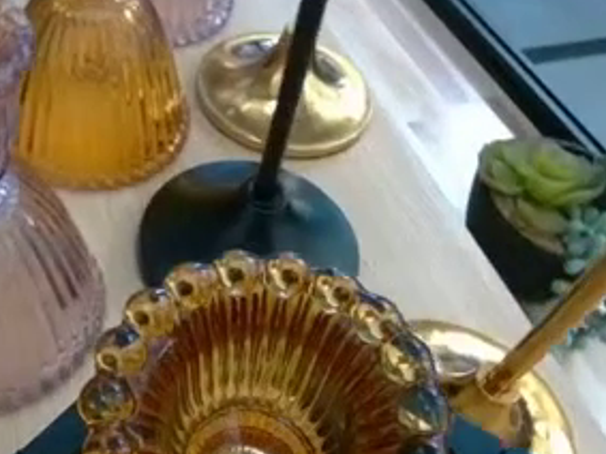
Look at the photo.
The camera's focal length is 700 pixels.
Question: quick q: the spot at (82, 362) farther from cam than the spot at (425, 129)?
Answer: No

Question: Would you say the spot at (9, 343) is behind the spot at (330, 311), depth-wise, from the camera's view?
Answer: Yes

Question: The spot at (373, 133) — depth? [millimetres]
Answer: 272mm

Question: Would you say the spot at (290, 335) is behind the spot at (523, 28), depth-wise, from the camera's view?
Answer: No

